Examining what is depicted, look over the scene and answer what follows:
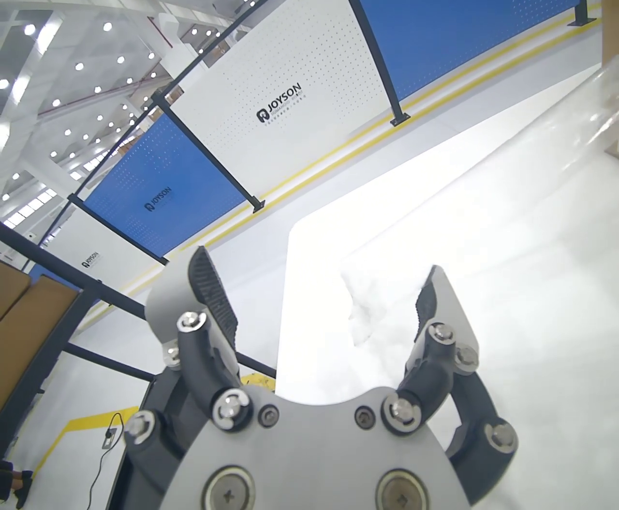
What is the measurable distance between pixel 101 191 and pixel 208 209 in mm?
971

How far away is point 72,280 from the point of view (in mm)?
373

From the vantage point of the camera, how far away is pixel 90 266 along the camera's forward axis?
2580 millimetres

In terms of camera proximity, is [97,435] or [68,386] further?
[68,386]

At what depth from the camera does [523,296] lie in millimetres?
167

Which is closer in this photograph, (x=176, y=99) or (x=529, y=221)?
(x=529, y=221)

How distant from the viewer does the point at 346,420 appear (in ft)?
0.200

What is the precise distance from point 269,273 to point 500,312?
53.04 inches

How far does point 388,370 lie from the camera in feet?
0.618

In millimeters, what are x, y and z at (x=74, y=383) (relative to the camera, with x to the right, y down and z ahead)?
(-2260, 1206, 1976)

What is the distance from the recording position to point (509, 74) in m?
1.405

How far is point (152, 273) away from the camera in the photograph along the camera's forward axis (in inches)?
107.19

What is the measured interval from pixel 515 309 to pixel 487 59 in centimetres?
239.8

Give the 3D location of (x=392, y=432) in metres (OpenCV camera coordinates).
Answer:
(0.020, 0.047, 0.059)

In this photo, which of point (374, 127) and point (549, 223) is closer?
point (549, 223)

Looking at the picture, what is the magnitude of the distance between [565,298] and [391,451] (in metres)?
0.184

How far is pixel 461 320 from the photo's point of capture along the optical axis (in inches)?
3.66

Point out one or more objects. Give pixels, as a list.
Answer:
- crumpled film [360,309]
